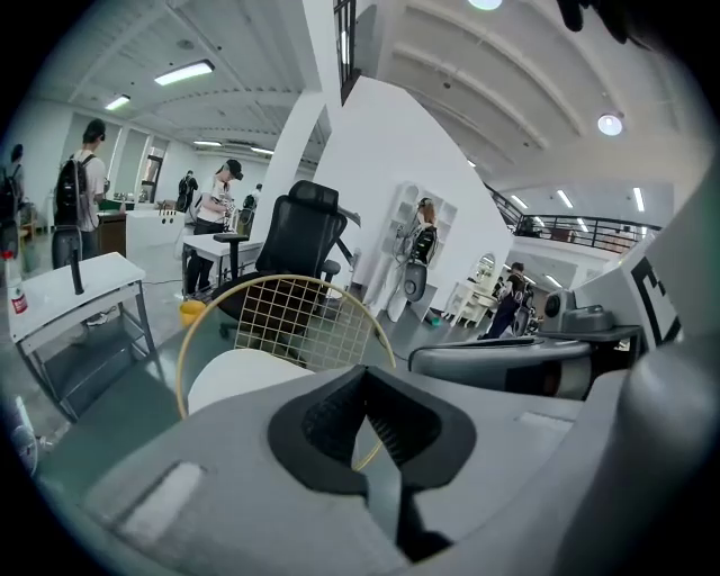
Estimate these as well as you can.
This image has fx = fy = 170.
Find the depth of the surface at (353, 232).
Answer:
1.47m
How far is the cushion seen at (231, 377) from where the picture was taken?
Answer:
0.34m
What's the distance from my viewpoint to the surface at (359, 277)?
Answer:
2.68m
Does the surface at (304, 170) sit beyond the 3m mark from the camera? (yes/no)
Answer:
yes
